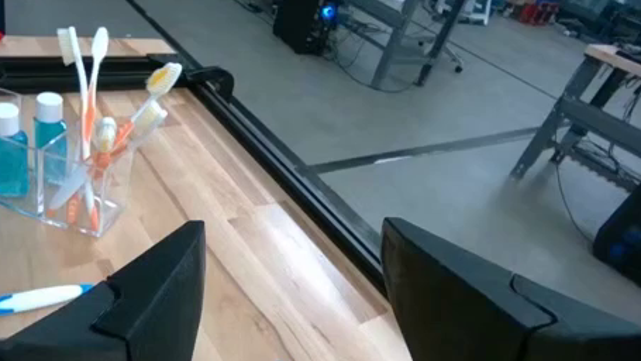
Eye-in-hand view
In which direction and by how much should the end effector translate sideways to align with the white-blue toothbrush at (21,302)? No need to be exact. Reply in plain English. Approximately 19 cm to the left.
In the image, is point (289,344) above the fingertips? No.
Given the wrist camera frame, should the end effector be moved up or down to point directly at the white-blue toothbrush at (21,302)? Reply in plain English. Down, toward the white-blue toothbrush at (21,302).
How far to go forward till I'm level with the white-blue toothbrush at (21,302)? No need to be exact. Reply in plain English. Something like 19 cm.
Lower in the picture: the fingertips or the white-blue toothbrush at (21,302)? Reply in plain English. In the picture, the white-blue toothbrush at (21,302) appears lower than the fingertips.
